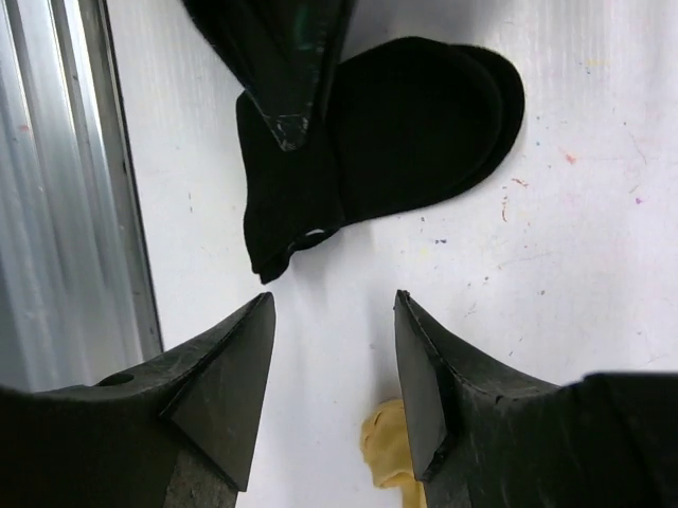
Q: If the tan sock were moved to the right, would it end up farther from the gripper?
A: Yes
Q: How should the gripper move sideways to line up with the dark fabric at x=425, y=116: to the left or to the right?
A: Right
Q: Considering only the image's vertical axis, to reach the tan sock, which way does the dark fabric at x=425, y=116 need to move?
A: Down
